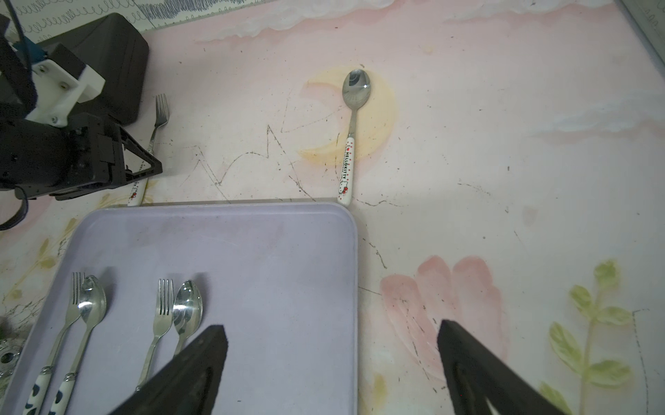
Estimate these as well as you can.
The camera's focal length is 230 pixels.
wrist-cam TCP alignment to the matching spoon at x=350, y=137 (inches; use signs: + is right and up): 1, 1
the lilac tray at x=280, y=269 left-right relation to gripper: left
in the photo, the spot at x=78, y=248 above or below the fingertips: above
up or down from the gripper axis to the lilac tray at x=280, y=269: down
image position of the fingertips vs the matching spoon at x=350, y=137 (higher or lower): lower
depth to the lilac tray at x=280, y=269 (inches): 10
